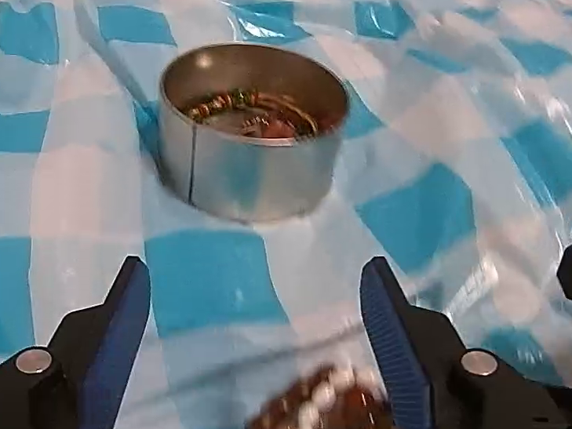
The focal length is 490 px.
round metal tin visible: Yes
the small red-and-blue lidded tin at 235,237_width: No small red-and-blue lidded tin visible
